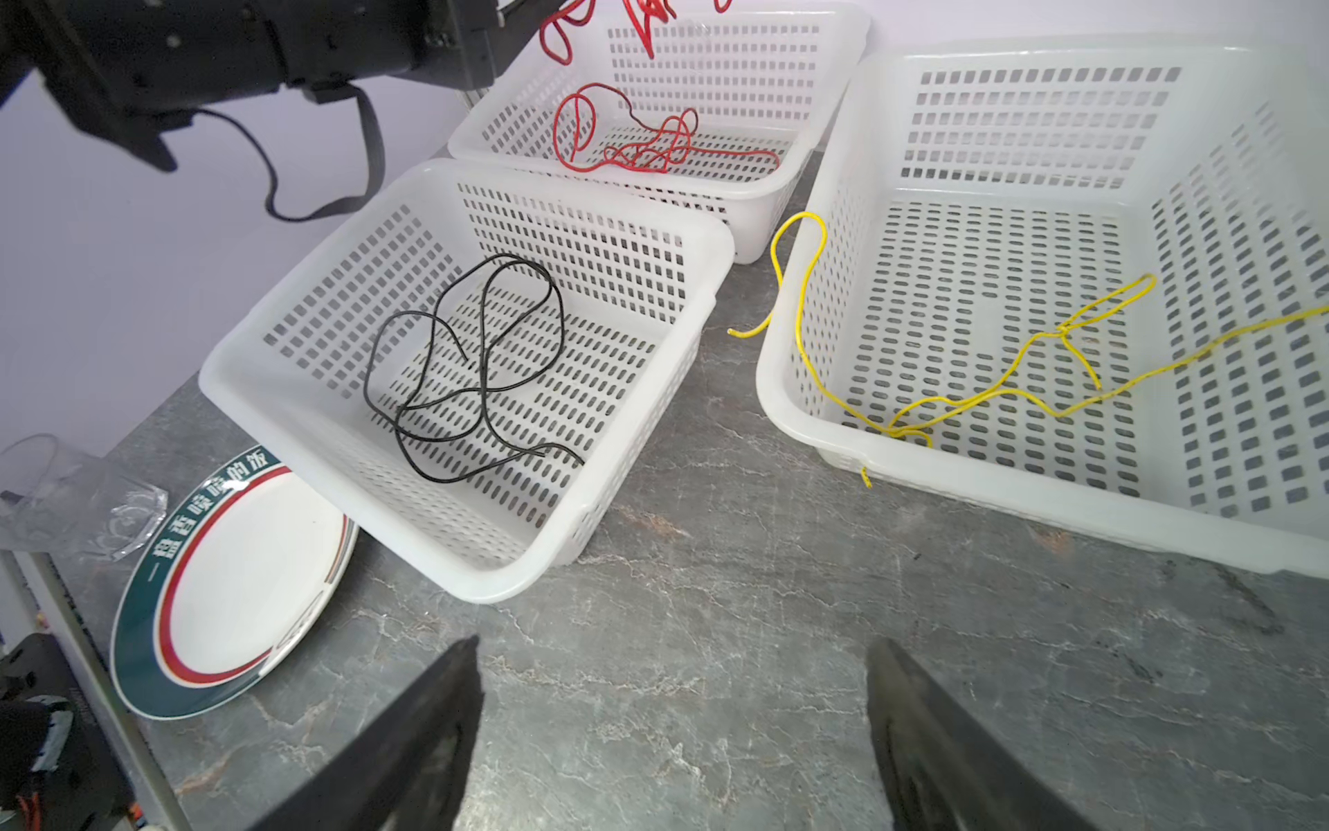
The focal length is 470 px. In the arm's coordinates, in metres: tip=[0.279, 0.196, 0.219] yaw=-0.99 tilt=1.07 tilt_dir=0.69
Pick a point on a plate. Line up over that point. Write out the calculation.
Plate: pixel (228, 593)
Spot straight below the gripper: (742, 709)
Error right in the image ≈ -0.394 m
Error up in the image ≈ 0.080 m
Image right, in the arm's axes = (cos(yaw), sin(yaw)) = (cos(-0.99), sin(-0.99)) = (0.549, -0.836)
Image up, in the arm's axes = (-sin(yaw), cos(yaw)) = (0.836, 0.549)
Move = error right · image right + error up · image up = -0.394 · (0.549, -0.836) + 0.080 · (0.836, 0.549) = (-0.149, 0.373) m
Goal = tip + move = (0.279, 0.196) + (-0.149, 0.373) = (0.130, 0.569) m
Length of the move = √((-0.149)² + 0.373²) = 0.402 m
Lined up already (within 0.02 m)? 0.402 ≥ 0.02, so no
